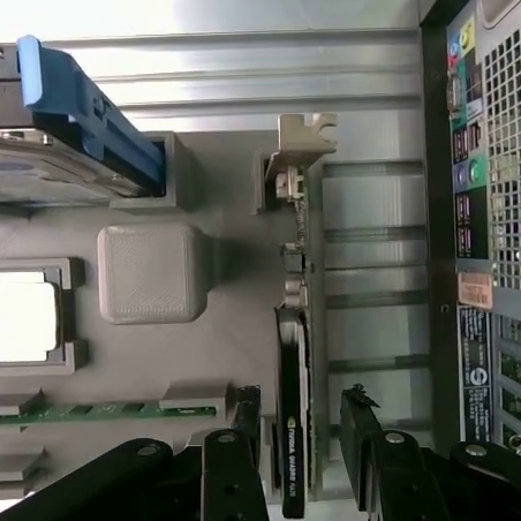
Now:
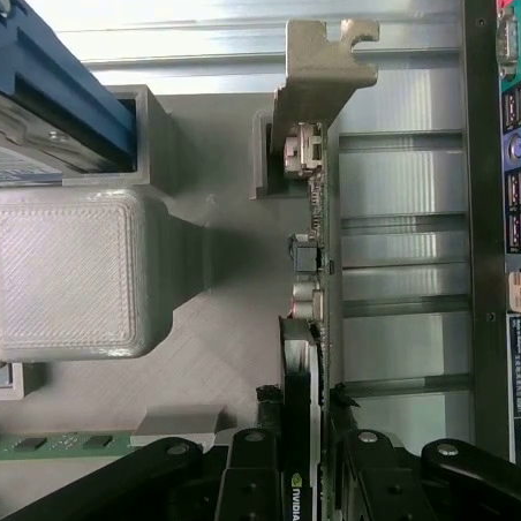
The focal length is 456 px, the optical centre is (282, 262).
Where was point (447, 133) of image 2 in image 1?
[412, 161]
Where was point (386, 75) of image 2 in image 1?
[363, 114]
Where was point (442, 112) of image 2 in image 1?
[407, 144]
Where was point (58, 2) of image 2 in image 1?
[98, 57]
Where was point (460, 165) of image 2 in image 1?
[421, 187]
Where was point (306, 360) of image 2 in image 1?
[295, 335]
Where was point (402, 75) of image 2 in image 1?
[376, 114]
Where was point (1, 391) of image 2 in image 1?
[56, 367]
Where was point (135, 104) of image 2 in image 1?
[164, 145]
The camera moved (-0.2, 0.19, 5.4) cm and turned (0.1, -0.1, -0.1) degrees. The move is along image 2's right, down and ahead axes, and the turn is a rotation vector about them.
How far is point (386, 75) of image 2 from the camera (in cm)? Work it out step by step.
In image 1: (363, 114)
Lens distortion: small
Corrected for the turn = (363, 114) rotated by (-0.1, 0.1, 0.1) degrees = (364, 115)
Parallax in y = 115 - 75 = 40 px
Pixels from centre = 115 - 262 = -147 px
Depth = (focal length * move down - pixels from centre * move ahead) / parallax = (456 * 0.19 - (-147) * 5.4) / 40 = (86.64 - (-793.8)) / 40 = 880.44 / 40 = 22.0 cm
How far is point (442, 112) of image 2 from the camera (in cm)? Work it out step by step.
In image 1: (407, 144)
Lens distortion: small
Corrected for the turn = (407, 144) rotated by (-0.1, 0.1, 0.1) degrees = (408, 145)
Parallax in x = 408 - 442 = -34 px
Pixels from centre = 408 - 282 = 126 px
Depth = (focal length * move right - pixels from centre * move ahead) / parallax = (456 * (-0.2) - 126 * 5.4) / (-34) = (-91.2 - 680.4) / (-34) = -771.6 / (-34) = 22.7 cm
